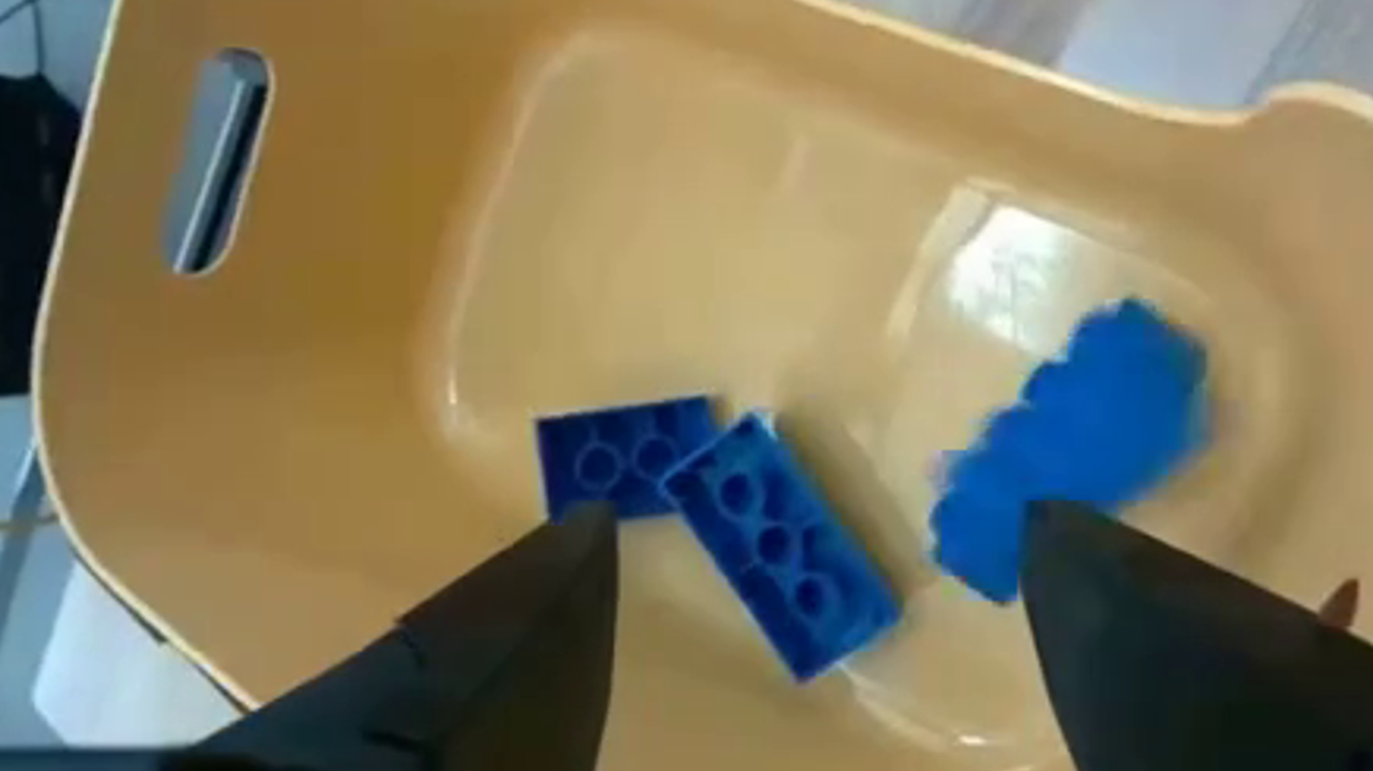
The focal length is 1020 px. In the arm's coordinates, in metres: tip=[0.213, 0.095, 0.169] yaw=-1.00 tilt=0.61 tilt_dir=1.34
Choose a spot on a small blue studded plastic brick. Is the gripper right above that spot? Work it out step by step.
Small blue studded plastic brick: at (810, 583)
Spot straight below the gripper: (1057, 489)
Gap right in the image ≈ -0.061 m
Gap up in the image ≈ -0.024 m
Image right, in the arm's axes = (cos(yaw), sin(yaw)) = (cos(-1.00), sin(-1.00)) = (0.540, -0.841)
Image up, in the arm's axes = (-sin(yaw), cos(yaw)) = (0.841, 0.540)
Move = gap right · image right + gap up · image up = -0.061 · (0.540, -0.841) + (-0.024) · (0.841, 0.540) = (-0.053, 0.038) m
New position = tip + move = (0.213, 0.095) + (-0.053, 0.038) = (0.160, 0.133) m
Length of the move = √((-0.053)² + 0.038²) = 0.065 m
Lined up (within 0.02 m)? 0.065 ≥ 0.02, so no
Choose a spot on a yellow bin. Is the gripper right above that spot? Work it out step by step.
Yellow bin: at (640, 184)
Spot straight below the gripper: (1057, 489)
Gap right in the image ≈ -0.116 m
Gap up in the image ≈ 0.090 m
Image right, in the arm's axes = (cos(yaw), sin(yaw)) = (cos(-1.00), sin(-1.00)) = (0.540, -0.841)
Image up, in the arm's axes = (-sin(yaw), cos(yaw)) = (0.841, 0.540)
Move = gap right · image right + gap up · image up = -0.116 · (0.540, -0.841) + 0.090 · (0.841, 0.540) = (0.013, 0.146) m
New position = tip + move = (0.213, 0.095) + (0.013, 0.146) = (0.226, 0.241) m
Length of the move = √(0.013² + 0.146²) = 0.147 m
Lined up (within 0.02 m)? 0.147 ≥ 0.02, so no
